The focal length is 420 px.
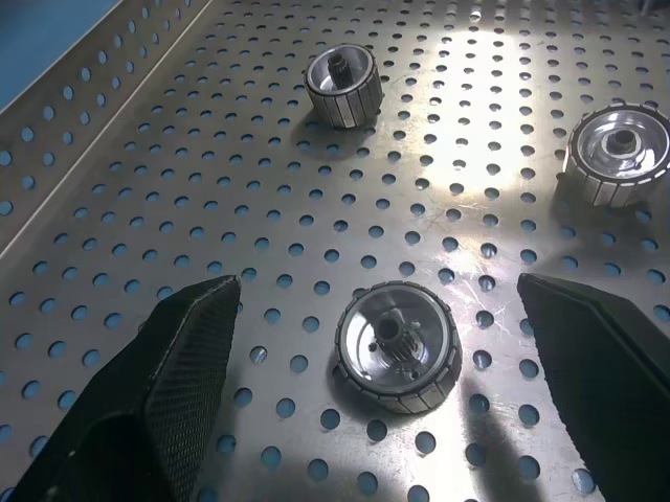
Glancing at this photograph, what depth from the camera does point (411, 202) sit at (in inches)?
7.02

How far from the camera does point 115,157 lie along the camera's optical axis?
8.25 inches

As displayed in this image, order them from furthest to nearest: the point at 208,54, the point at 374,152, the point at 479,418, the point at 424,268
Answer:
the point at 208,54 → the point at 374,152 → the point at 424,268 → the point at 479,418

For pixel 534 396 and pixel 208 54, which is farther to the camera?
pixel 208 54

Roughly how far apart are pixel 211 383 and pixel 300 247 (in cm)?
9.4

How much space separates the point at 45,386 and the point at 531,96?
0.830 feet

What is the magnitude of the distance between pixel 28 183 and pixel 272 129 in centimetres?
11.7

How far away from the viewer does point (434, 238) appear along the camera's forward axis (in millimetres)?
167

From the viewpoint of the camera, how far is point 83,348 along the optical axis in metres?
0.15

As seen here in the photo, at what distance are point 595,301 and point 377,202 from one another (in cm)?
11.4

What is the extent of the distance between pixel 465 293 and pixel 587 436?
8.1 centimetres

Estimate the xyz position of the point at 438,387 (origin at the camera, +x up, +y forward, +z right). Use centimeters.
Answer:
(-4.0, 12.2, 3.1)

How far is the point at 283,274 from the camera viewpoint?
0.16 metres

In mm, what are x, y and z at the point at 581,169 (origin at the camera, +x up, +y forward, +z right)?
(33, 157, 96)

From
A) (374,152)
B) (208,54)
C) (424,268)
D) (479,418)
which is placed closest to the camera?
(479,418)

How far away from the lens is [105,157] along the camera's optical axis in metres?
0.21

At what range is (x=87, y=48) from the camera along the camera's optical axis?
20.2 centimetres

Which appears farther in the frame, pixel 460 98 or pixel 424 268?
pixel 460 98

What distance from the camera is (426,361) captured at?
0.12 m

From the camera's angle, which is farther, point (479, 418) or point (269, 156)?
point (269, 156)

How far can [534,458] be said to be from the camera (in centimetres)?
12.0

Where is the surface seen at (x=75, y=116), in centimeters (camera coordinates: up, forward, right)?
(7.0, 20.5, -13.3)

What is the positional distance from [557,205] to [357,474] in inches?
5.21
